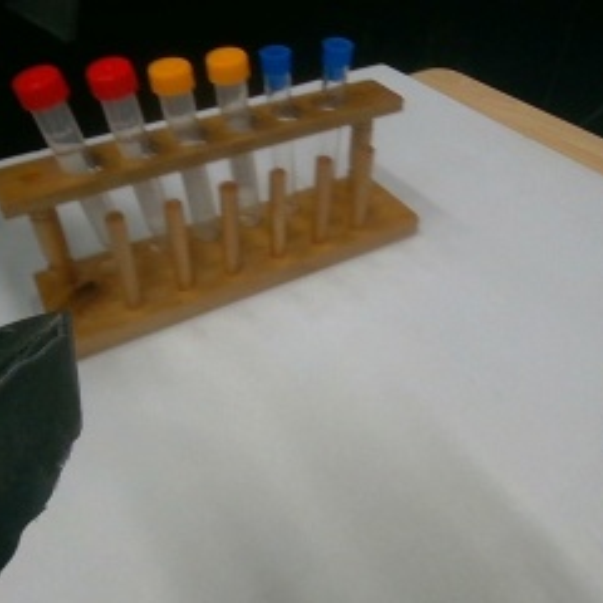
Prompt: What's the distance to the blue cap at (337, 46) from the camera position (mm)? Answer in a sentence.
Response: The distance from the camera to the blue cap at (337, 46) is 305 millimetres.

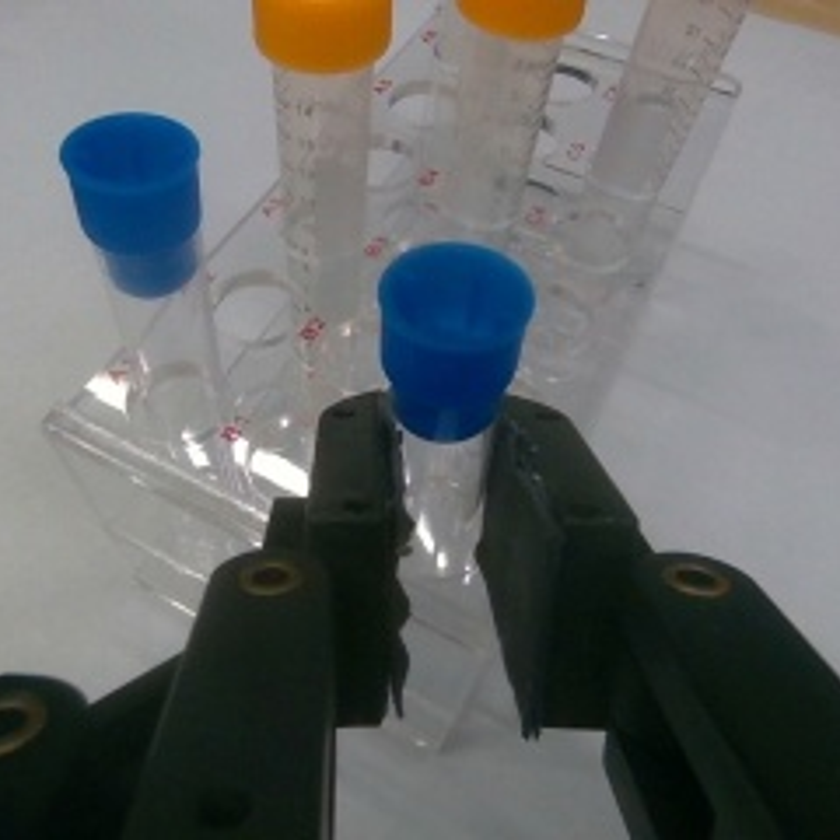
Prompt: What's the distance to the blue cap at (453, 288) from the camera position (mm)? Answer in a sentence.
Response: The distance from the camera to the blue cap at (453, 288) is 68 millimetres.

